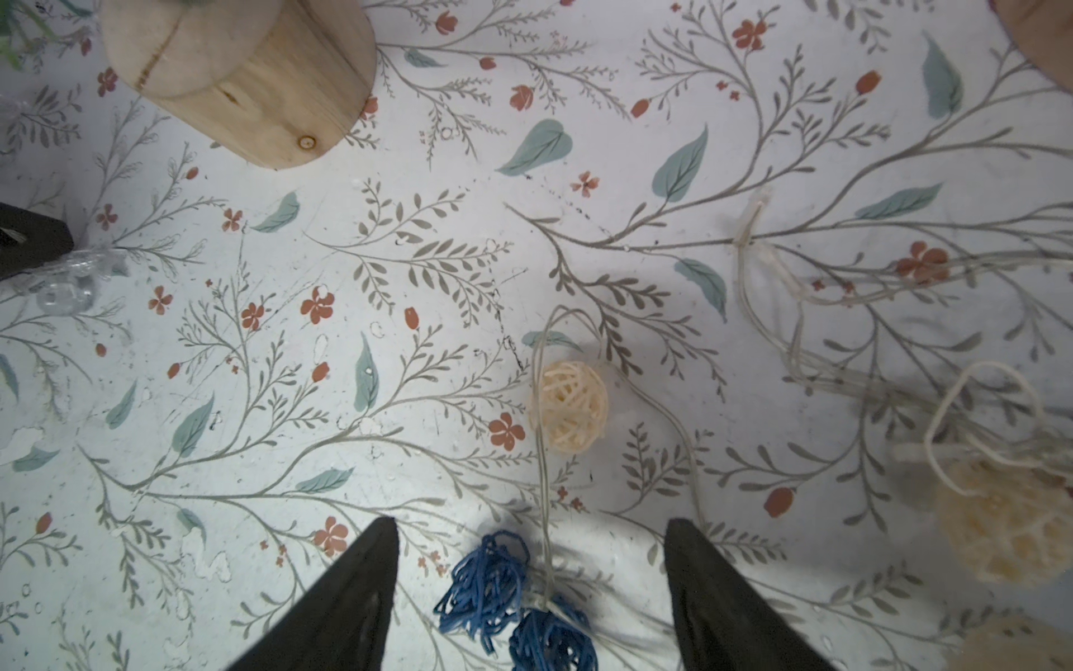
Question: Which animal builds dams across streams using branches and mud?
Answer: Beavers build dams across streams using branches and mud.

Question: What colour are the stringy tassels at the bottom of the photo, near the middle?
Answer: Blue

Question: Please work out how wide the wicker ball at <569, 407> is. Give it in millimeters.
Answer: About 27 mm.

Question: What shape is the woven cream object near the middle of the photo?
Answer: Round, like a ball

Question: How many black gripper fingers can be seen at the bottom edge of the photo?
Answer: There are two black gripper fingers at the bottom edge.

